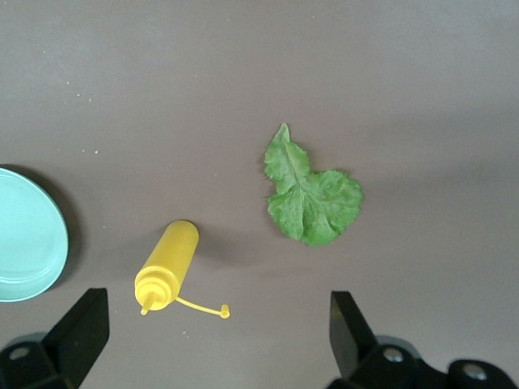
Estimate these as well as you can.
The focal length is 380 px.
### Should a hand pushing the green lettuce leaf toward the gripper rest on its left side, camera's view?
no

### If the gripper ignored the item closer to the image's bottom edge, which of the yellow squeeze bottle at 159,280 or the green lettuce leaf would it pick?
the green lettuce leaf

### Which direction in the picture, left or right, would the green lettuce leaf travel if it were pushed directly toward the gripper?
left

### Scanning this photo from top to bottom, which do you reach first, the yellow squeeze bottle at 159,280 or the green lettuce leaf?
the green lettuce leaf

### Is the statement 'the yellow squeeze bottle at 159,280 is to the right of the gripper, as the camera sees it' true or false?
false

